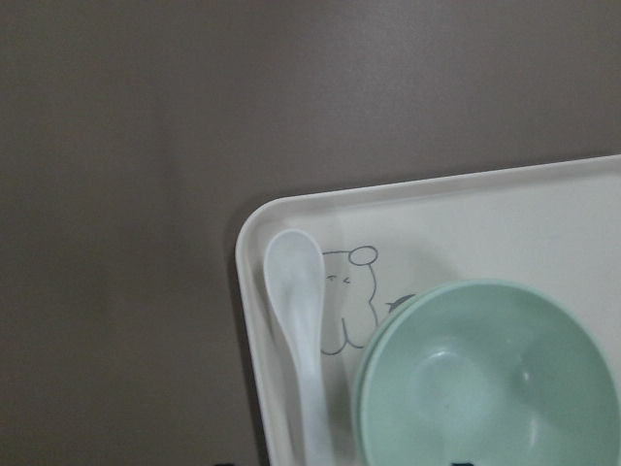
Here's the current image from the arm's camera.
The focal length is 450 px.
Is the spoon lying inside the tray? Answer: Yes
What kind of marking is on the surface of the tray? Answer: A cartoon animal line drawing
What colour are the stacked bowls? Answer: Pale green
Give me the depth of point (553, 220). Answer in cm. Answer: 30.9
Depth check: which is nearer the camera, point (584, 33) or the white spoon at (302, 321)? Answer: white spoon at (302, 321)
